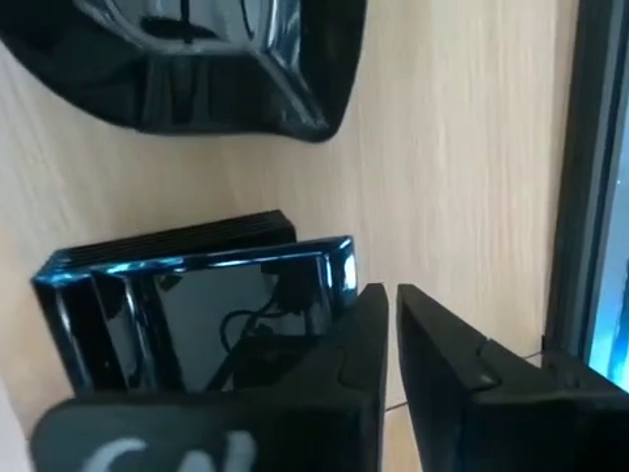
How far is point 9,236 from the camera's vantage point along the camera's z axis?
0.581 ft

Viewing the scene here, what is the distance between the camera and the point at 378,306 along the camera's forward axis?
8.6 centimetres

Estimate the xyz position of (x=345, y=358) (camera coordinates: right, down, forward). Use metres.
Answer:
(0.005, 0.019, 0.065)

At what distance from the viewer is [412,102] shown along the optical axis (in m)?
0.205

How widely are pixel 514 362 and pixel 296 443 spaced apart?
0.144ft

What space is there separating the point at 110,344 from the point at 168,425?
4.36 inches

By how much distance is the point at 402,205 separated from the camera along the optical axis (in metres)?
0.220

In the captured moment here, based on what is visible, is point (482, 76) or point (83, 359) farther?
point (482, 76)

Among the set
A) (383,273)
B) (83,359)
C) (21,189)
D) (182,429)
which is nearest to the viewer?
(182,429)

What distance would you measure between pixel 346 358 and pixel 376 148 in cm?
15.6

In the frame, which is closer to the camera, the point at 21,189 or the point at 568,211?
the point at 21,189

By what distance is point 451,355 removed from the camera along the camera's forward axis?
66mm

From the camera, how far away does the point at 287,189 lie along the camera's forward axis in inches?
7.88

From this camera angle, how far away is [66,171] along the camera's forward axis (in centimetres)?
17.6

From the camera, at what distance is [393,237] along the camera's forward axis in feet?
0.730

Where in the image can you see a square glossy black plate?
(174,321)

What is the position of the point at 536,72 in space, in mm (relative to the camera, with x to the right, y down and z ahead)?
(120, -88, 220)

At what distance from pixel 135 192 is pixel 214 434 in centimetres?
16.8
